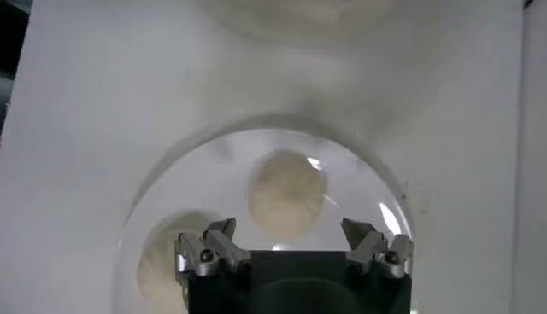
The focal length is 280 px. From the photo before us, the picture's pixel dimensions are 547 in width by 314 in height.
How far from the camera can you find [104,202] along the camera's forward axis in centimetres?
28.4

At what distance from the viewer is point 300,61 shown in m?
0.316

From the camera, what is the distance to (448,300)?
30.7 cm

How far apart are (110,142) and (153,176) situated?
0.185 ft

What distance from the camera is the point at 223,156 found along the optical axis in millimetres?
287

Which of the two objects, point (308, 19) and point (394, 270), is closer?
point (394, 270)

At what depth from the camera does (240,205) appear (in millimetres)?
293

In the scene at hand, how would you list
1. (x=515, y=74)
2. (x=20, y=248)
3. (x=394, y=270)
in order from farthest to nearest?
(x=515, y=74)
(x=20, y=248)
(x=394, y=270)

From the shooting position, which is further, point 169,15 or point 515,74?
point 515,74

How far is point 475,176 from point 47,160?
467mm

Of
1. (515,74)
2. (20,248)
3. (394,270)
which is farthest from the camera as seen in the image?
(515,74)

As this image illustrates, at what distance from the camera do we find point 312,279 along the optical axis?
0.460 feet

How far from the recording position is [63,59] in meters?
0.293

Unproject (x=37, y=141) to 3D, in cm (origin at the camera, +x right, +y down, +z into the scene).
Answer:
(-24.4, -1.7, 28.3)

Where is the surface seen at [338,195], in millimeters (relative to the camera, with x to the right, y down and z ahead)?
(67, 41, 303)

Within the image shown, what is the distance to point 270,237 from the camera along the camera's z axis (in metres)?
0.294

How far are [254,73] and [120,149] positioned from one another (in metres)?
0.163

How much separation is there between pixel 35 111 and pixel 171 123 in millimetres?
137

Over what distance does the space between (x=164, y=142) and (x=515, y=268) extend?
0.418 metres

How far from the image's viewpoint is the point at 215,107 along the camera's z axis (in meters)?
0.303

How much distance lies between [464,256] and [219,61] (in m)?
0.351

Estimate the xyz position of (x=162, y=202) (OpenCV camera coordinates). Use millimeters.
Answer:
(-112, 44, 274)

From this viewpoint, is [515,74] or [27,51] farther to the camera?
[515,74]
